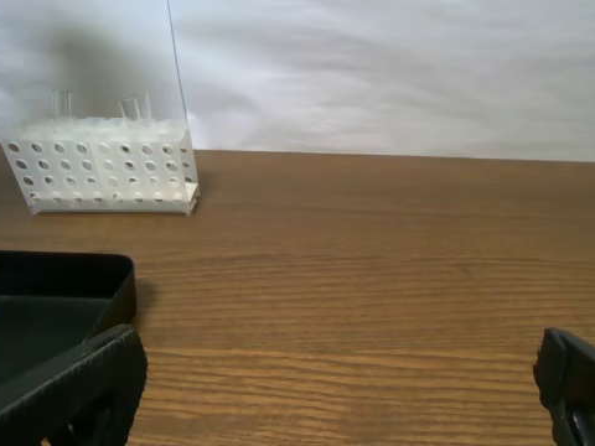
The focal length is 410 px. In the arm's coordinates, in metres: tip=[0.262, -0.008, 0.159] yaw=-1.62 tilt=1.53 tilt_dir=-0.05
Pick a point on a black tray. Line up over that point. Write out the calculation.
Black tray: at (61, 292)
Spot straight below the gripper: below the picture
Offset right in the picture ~ -0.233 m
Offset up in the picture ~ 0.191 m
Picture right, in the arm's axes = (cos(yaw), sin(yaw)) = (cos(-1.62), sin(-1.62)) = (-0.049, -0.999)
Picture up, in the arm's axes = (-sin(yaw), cos(yaw)) = (0.999, -0.049)
Move = offset right * picture right + offset up * picture up = -0.233 * (-0.049, -0.999) + 0.191 * (0.999, -0.049) = (0.202, 0.223) m
New position = tip + move = (0.262, -0.008) + (0.202, 0.223) = (0.464, 0.215) m
Length of the move = sqrt(0.202**2 + 0.223**2) = 0.301 m
Lined up before moving (within 0.02 m)? 0.301 >= 0.02, so no
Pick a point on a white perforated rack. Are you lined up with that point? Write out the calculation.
White perforated rack: at (97, 165)
Spot straight below the gripper: below the picture
Offset right in the picture ~ -0.260 m
Offset up in the picture ~ 0.330 m
Picture right, in the arm's axes = (cos(yaw), sin(yaw)) = (cos(-1.62), sin(-1.62)) = (-0.049, -0.999)
Picture up, in the arm's axes = (-sin(yaw), cos(yaw)) = (0.999, -0.049)
Move = offset right * picture right + offset up * picture up = -0.260 * (-0.049, -0.999) + 0.330 * (0.999, -0.049) = (0.342, 0.244) m
New position = tip + move = (0.262, -0.008) + (0.342, 0.244) = (0.604, 0.236) m
Length of the move = sqrt(0.342**2 + 0.244**2) = 0.420 m
Lined up (within 0.02 m)? 0.420 >= 0.02, so no
